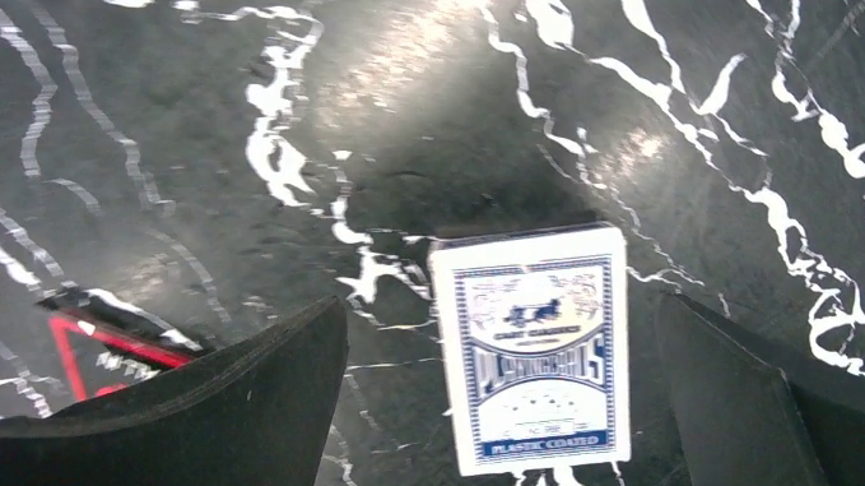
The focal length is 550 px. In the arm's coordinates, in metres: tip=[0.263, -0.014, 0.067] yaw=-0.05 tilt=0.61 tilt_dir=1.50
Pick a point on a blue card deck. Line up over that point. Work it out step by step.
Blue card deck: at (530, 286)
Spot straight below the gripper: (501, 260)
Gap right in the picture ~ 0.010 m
Gap up in the picture ~ -0.009 m
Picture right, in the arm's axes = (cos(yaw), sin(yaw)) = (cos(-0.05), sin(-0.05)) = (0.999, -0.050)
Picture up, in the arm's axes = (-sin(yaw), cos(yaw)) = (0.050, 0.999)
Move = gap right * picture right + gap up * picture up = 0.010 * (0.999, -0.050) + (-0.009) * (0.050, 0.999) = (0.010, -0.009) m
Goal = tip + move = (0.263, -0.014) + (0.010, -0.009) = (0.273, -0.023) m
Length of the move = sqrt(0.010**2 + (-0.009)**2) = 0.013 m
Lined up before the move (within 0.02 m)? 0.013 < 0.02, so yes
